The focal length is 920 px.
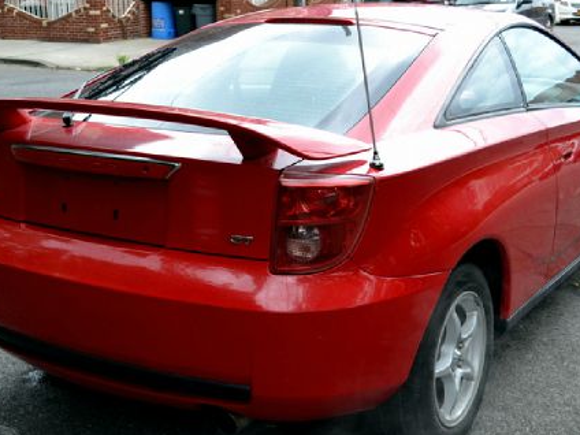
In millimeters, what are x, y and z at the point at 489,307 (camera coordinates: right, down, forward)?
(777, 350, 3611)

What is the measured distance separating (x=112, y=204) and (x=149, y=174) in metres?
0.20

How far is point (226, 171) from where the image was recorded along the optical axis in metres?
2.87

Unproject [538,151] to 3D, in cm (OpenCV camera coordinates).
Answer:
(106, -28, 393)

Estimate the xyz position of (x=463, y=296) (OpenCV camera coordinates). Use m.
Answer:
(0.63, 0.29, 3.38)

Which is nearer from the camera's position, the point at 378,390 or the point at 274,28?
the point at 378,390

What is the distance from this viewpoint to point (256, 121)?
2.90 metres

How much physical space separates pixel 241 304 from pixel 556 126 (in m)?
2.03

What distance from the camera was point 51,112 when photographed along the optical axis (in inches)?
136

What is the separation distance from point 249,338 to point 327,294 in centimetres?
27

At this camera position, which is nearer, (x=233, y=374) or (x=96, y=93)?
(x=233, y=374)

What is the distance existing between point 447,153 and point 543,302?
2095mm

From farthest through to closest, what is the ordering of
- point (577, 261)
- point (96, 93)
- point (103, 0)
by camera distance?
point (103, 0), point (577, 261), point (96, 93)

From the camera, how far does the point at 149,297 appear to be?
9.46 feet

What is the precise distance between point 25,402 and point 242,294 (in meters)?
1.52

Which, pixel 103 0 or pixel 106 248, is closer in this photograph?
pixel 106 248

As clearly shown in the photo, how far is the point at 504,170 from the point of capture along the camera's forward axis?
3.60 meters

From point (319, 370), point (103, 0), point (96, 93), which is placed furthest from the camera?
point (103, 0)

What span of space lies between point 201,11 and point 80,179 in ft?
65.8

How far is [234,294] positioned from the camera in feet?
9.17

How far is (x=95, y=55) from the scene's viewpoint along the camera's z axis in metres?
20.0

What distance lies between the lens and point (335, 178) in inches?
111

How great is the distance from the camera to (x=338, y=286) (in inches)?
111
